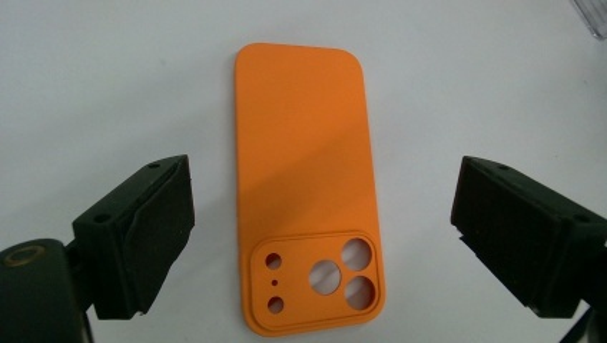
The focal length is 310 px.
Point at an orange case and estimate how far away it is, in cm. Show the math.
Position in the image: (307, 186)
Opposite edges: (238, 191), (372, 180)
Apparent size = sqrt((372 - 238)^2 + (191 - 180)^2) = 134 px
True size: about 7.4 cm
Distance = focal length * true size / apparent size = 310 * 7.4 / 134 = 17.1 cm
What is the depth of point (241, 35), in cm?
18.2
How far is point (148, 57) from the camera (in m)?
0.166
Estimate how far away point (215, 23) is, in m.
0.179
